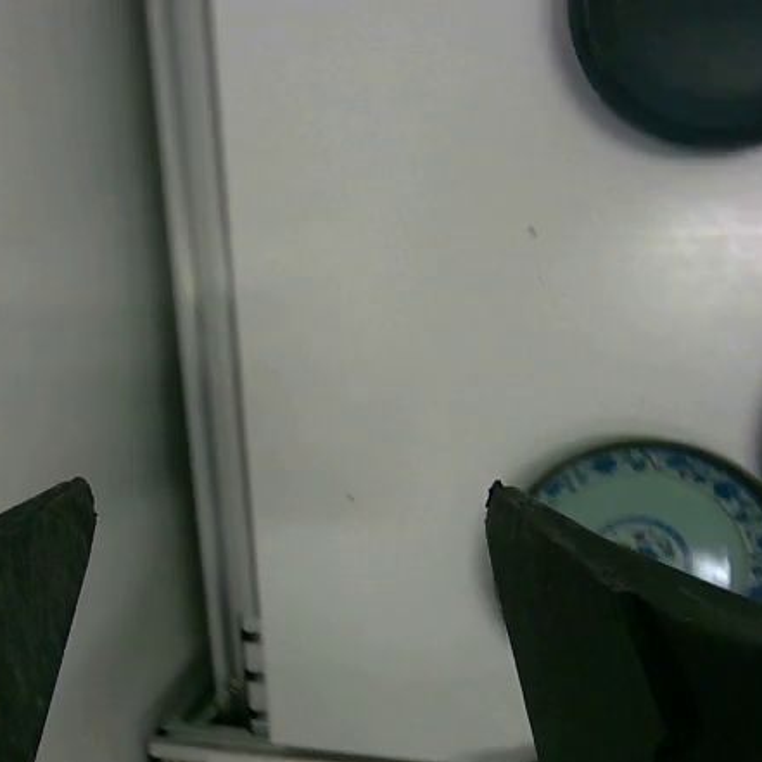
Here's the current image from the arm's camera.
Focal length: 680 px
Operator: Going by the picture, should the black plate at (719,59) be shifted left or right to make it less off-centre?
Robot: left
Operator: Would taping a card over the left half of the image leave the black plate at (719,59) mostly uncovered?
Robot: yes
